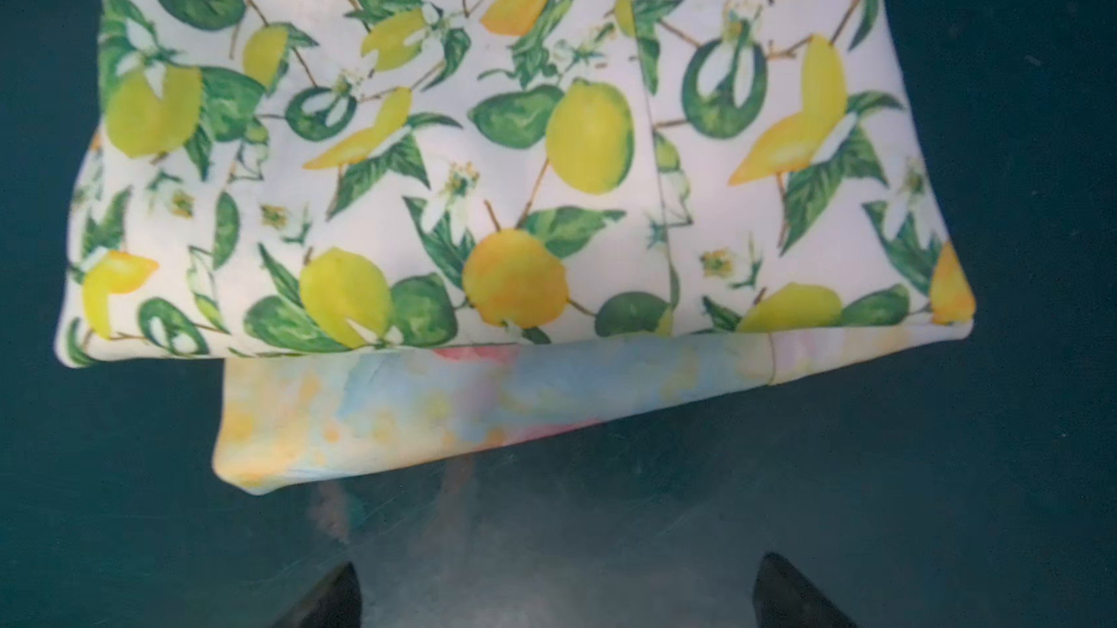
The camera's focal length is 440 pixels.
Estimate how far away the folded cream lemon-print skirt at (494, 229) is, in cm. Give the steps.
Physical size ≈ 23.2 cm
Edges: (68, 229), (945, 229)
Size in the image = 945 − 68 = 877 px
Depth = focal length × physical size ÷ size in the image = 440 × 23.2 ÷ 877 = 11.6 cm
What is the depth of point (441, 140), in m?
0.114
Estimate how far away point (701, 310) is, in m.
0.108
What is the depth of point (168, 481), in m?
0.168
